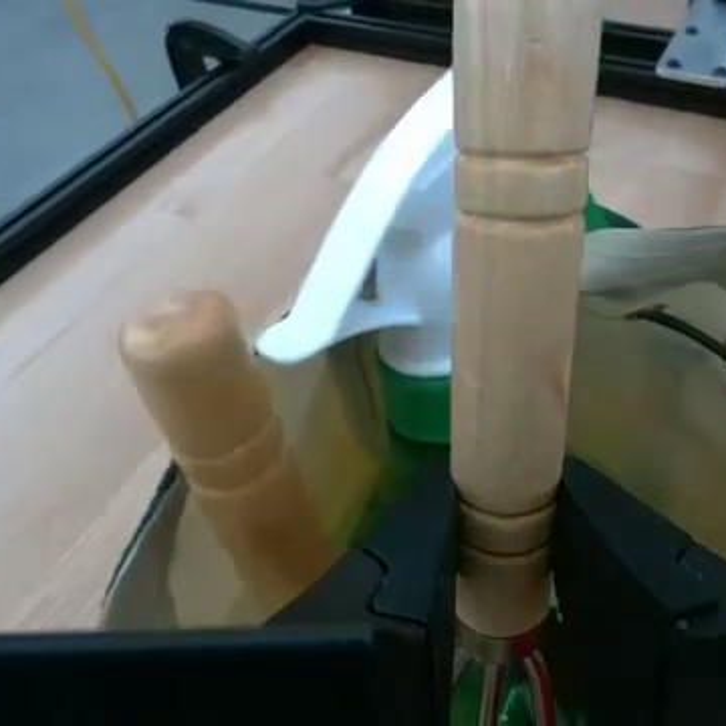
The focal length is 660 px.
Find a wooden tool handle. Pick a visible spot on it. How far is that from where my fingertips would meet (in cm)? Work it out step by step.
Where the fingertips would meet: pixel (493, 483), depth ~ 11.0 cm
Wooden tool handle: pixel (519, 263), depth ~ 8.1 cm
Ahead = object depth - fingertip depth = 8.1 - 11.0 = -2.9 cm
Right of the fingertips ~ 0.1 cm
Down from the fingertips ~ -3.2 cm
Total distance = sqrt(ahead**2 + right**2 + down**2) = sqrt((-2.9)**2 + 0.1**2 + (-3.2)**2) = 4.3 cm
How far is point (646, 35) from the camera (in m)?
0.467
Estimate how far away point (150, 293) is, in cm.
35.3
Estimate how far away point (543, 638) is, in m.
0.102
